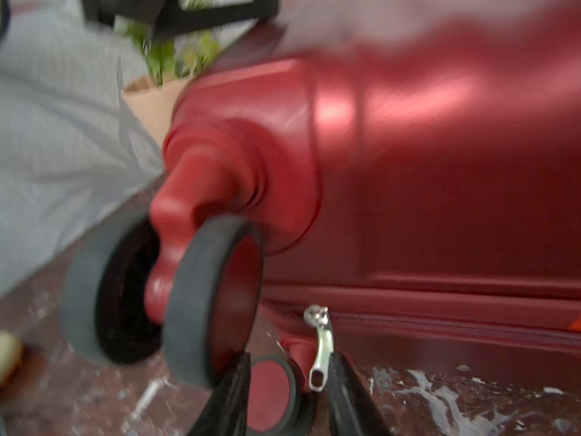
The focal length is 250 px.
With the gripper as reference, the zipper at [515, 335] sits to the right.
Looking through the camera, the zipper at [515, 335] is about 14 centimeters away.
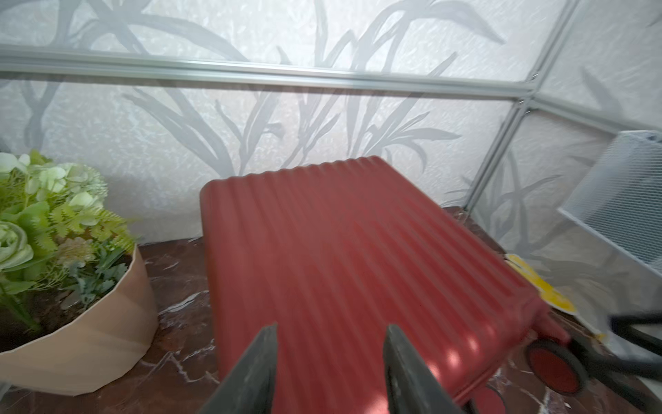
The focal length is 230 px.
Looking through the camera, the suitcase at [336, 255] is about 30 centimeters away.
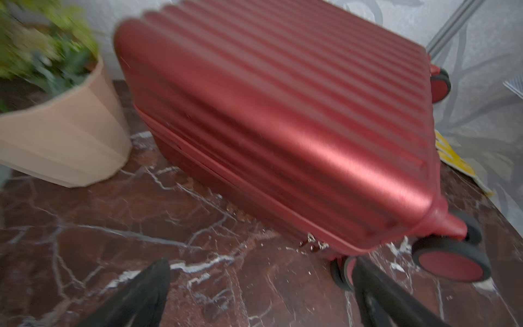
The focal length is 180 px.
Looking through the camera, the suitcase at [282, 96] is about 19 centimeters away.
